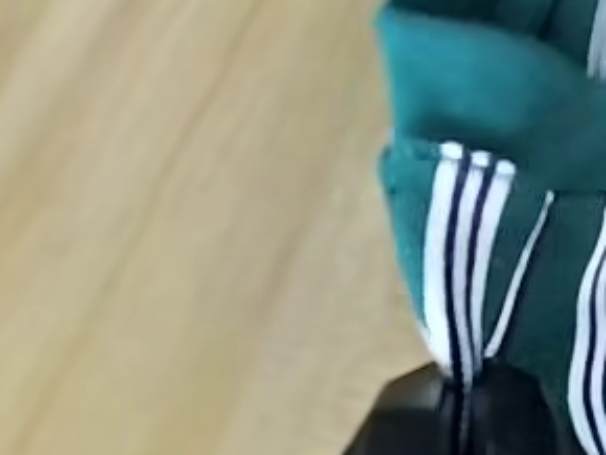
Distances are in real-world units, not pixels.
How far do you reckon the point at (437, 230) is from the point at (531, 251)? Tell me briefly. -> I'd say 2.5 cm.
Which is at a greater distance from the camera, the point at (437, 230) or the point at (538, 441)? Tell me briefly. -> The more distant is the point at (437, 230).
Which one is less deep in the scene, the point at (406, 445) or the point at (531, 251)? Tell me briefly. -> The point at (406, 445), I think.
